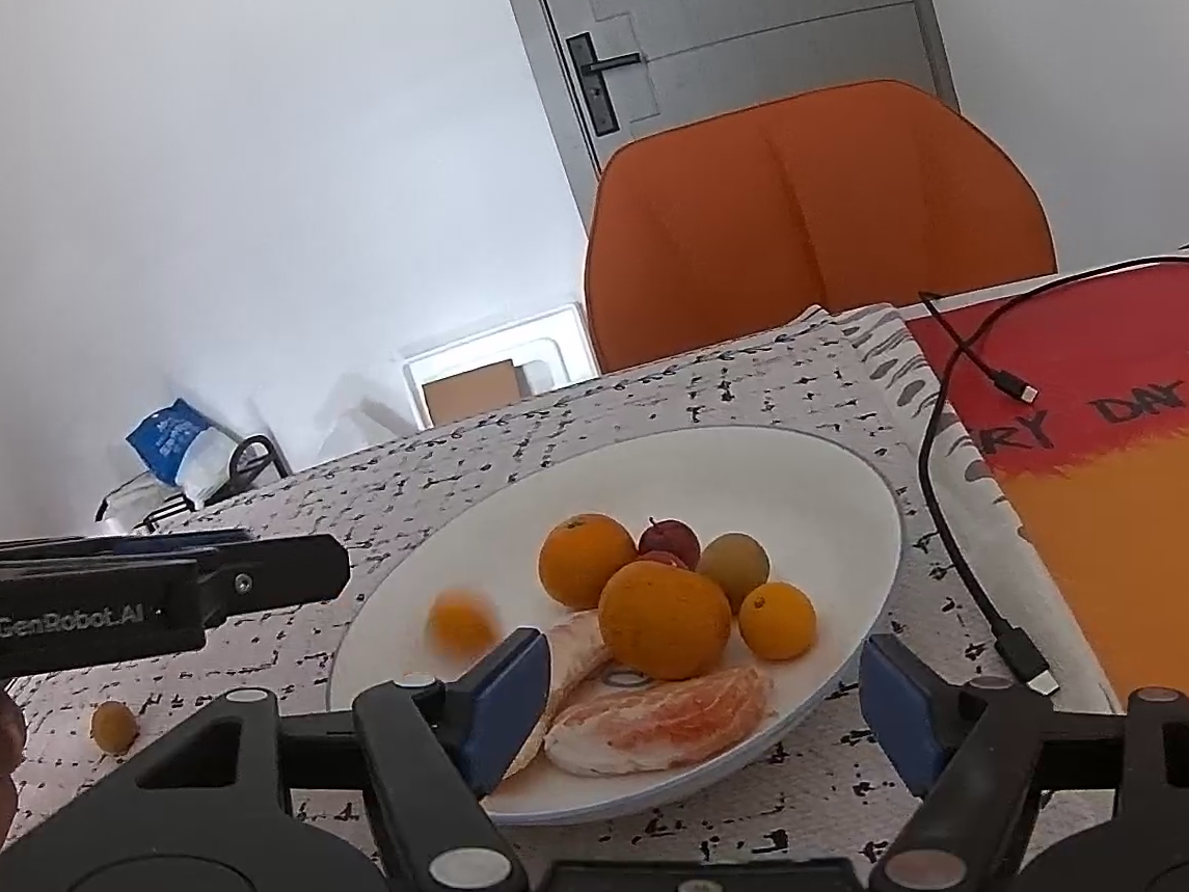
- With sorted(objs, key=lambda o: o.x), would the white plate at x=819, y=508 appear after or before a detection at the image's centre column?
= after
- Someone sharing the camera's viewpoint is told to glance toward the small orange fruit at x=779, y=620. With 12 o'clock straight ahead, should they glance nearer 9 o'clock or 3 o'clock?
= 3 o'clock
